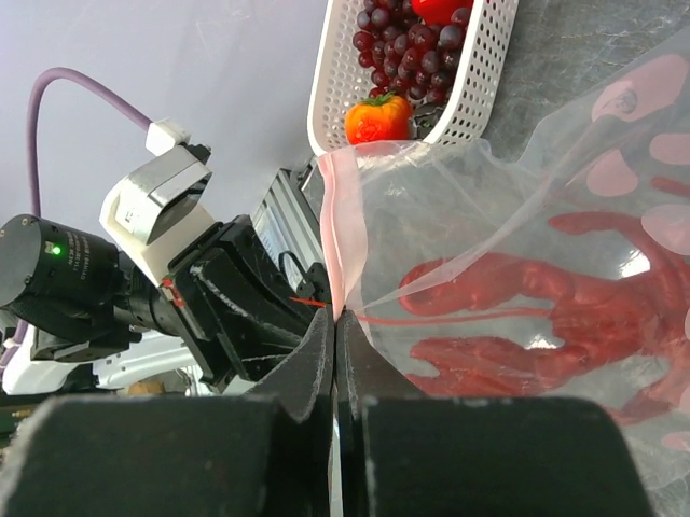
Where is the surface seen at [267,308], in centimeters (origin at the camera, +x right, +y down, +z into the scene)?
(-4.6, 3.0, 25.8)

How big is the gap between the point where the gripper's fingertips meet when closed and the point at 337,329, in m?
0.027

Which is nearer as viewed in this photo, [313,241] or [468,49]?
[468,49]

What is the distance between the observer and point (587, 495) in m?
0.029

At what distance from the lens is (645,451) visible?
0.297 metres

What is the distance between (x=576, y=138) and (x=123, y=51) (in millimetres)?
530

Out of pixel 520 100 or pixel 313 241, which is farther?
pixel 313 241

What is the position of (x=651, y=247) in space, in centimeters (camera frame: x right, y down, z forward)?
(22.4, -0.9, 30.3)

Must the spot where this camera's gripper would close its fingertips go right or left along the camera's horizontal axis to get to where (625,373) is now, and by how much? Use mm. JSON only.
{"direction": "right", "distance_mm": 192}

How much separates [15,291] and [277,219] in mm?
529

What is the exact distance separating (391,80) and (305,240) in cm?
28.3

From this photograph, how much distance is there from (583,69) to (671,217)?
0.488 feet

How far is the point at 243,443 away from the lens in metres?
0.032

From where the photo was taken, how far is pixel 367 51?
0.517 metres

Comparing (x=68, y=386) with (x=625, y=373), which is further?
(x=68, y=386)

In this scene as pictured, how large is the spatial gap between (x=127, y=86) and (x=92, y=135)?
0.294 ft

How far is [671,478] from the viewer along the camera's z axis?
291 millimetres

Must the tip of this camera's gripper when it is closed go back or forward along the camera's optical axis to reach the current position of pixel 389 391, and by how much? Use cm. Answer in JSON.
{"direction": "back", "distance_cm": 7.1}

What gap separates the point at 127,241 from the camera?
226mm

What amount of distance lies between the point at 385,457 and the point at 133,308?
0.298 meters

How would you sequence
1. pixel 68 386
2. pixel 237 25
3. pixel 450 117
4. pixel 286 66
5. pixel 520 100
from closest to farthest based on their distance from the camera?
pixel 450 117 → pixel 520 100 → pixel 68 386 → pixel 237 25 → pixel 286 66

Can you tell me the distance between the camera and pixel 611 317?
11.12 inches

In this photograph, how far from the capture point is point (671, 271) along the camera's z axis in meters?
0.286

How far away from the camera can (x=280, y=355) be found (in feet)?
0.902

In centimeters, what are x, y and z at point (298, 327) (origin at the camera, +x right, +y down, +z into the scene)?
(-2.8, 4.2, 26.2)

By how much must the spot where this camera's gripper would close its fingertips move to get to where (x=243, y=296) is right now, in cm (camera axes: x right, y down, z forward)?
(-5.7, 0.1, 10.2)

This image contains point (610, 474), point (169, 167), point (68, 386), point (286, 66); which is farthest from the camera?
point (286, 66)
